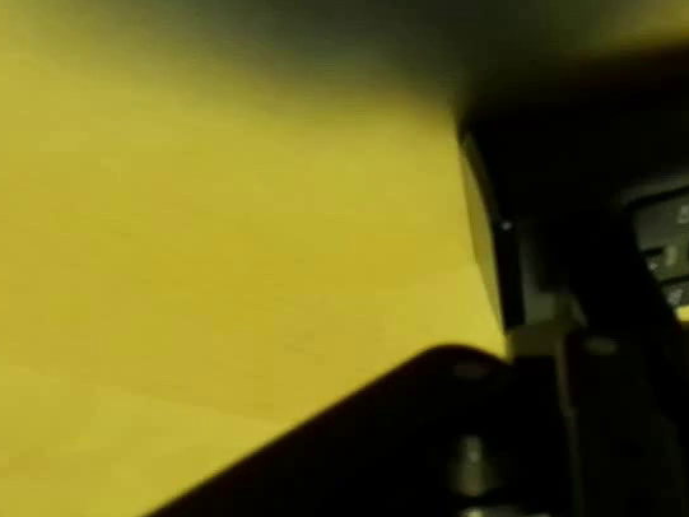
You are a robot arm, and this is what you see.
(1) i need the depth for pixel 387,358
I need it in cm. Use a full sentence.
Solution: Pixel 387,358 is at a depth of 23.1 cm.
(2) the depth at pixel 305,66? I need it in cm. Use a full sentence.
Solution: Pixel 305,66 has a depth from the camera of 15.6 cm.
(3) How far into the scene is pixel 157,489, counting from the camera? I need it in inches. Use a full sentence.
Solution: The distance between the lens and pixel 157,489 is 10.2 in.
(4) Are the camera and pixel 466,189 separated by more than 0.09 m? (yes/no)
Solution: Yes.
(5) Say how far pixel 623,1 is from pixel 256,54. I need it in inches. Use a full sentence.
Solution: From pixel 623,1 to pixel 256,54 it is 2.5 in.
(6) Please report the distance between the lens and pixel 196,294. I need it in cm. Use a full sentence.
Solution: Seen from the camera, pixel 196,294 lies at a depth of 19.8 cm.
